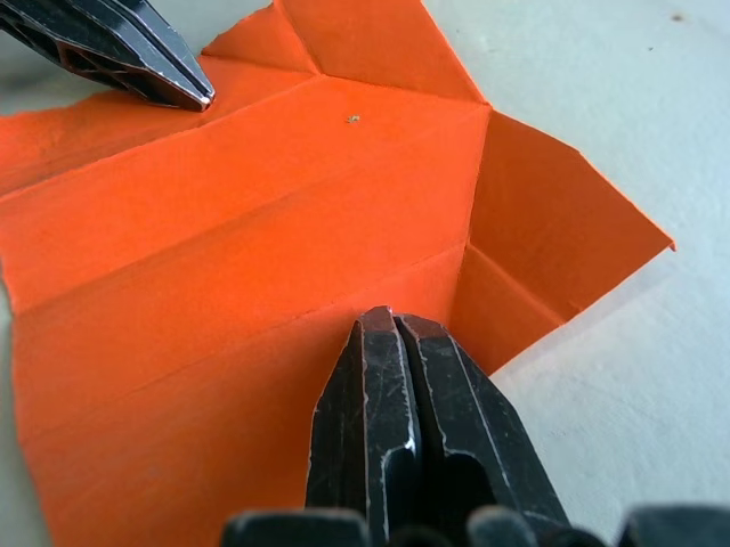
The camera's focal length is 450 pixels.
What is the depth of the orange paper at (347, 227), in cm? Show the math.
True size ≈ 14.0 cm
Opposite edges: (14, 371), (553, 139)
Size in the image = sqrt((553 - 14)^2 + (371 - 139)^2) = 587 px
Depth = focal length * true size / size in the image = 450 * 14.0 / 587 = 10.7 cm
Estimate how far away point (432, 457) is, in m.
0.060
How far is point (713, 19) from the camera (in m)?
0.154
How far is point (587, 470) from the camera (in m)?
0.087
